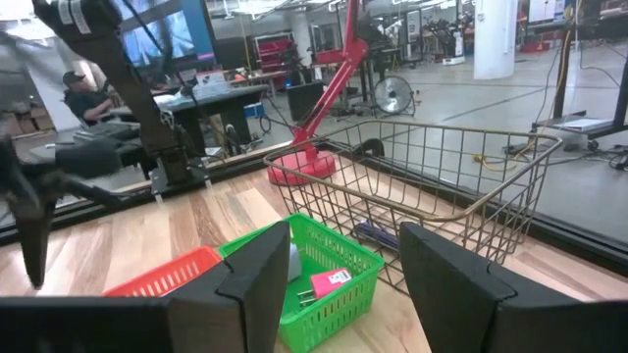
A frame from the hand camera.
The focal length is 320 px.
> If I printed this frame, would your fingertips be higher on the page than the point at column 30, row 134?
no
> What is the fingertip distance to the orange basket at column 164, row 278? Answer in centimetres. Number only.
30.1
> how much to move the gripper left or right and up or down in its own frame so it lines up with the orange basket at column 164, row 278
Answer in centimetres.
left 17.2, down 16.4
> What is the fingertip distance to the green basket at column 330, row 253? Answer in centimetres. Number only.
26.8
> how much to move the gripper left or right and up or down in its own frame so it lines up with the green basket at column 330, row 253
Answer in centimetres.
right 0.6, down 15.4
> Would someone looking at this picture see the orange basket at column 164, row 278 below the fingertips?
yes
